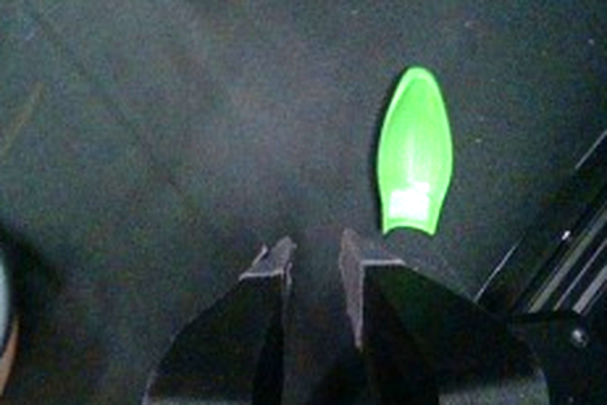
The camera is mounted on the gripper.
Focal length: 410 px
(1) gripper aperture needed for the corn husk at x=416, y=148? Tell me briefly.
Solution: It measures about 3.4 cm.
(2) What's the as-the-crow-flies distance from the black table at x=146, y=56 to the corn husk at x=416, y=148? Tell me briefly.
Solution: About 12.2 cm.
